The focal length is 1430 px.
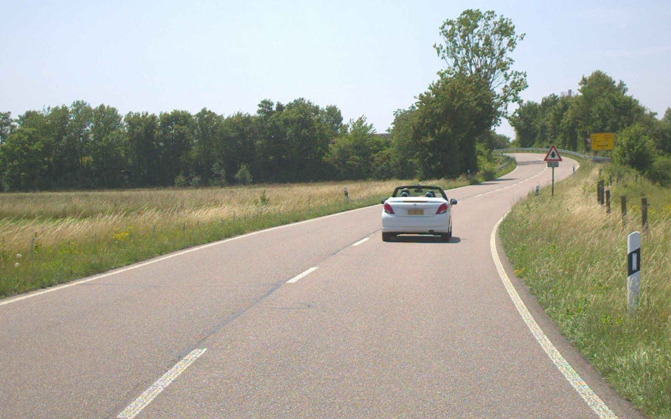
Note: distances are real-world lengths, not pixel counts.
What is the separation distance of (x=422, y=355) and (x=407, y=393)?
7.89 feet

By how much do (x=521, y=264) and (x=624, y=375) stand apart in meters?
14.6

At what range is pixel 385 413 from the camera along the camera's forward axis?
9.66m

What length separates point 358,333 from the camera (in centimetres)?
1446

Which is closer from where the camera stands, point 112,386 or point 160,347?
point 112,386

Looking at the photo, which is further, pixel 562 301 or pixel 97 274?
pixel 97 274

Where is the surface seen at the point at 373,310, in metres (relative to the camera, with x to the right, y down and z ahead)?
(0.45, 1.19, 16.84)

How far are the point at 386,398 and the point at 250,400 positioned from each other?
0.97 metres

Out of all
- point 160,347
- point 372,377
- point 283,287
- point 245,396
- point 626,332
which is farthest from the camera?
point 283,287

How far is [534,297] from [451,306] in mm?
1927

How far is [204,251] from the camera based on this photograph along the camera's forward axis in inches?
1170

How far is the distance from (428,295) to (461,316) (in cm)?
246

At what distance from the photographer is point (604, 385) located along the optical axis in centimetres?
1107

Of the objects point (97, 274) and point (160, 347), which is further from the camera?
point (97, 274)

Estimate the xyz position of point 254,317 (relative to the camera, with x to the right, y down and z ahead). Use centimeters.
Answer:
(-91, 121, 1601)

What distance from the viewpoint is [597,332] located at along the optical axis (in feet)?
44.5

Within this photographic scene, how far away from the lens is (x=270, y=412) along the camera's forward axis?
967cm

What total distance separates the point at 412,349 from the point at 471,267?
38.8ft

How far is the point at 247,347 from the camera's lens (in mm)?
13244

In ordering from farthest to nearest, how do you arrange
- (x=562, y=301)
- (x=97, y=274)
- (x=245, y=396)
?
(x=97, y=274), (x=562, y=301), (x=245, y=396)

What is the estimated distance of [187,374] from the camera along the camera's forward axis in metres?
11.5

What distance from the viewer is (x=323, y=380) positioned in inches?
440

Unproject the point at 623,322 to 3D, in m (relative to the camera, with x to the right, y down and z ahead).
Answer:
(2.57, 1.00, 12.71)
